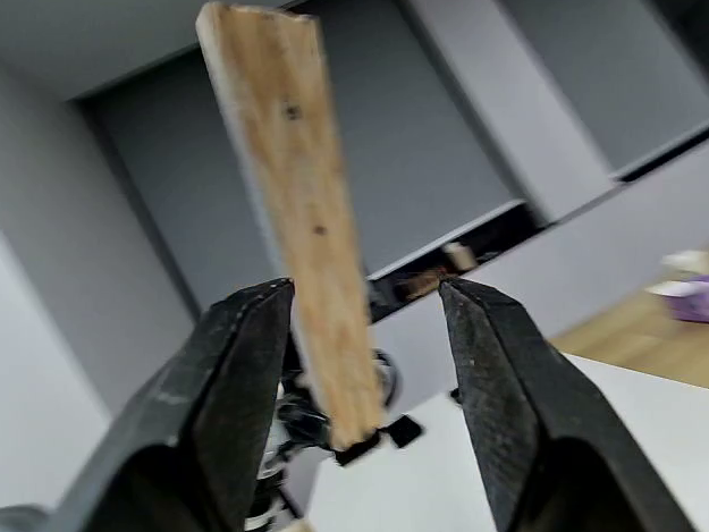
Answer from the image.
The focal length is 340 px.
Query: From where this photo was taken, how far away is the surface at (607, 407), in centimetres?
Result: Approximately 5 cm.
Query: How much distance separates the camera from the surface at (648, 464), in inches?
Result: The camera is 2 in from the surface at (648, 464).
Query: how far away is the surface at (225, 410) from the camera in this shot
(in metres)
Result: Roughly 0.06 m.
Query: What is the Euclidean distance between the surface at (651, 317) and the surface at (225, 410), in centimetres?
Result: I'd say 111 cm.
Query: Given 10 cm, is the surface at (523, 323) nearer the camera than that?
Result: Yes.
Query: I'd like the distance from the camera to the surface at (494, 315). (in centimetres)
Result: Roughly 7 cm from the viewpoint.
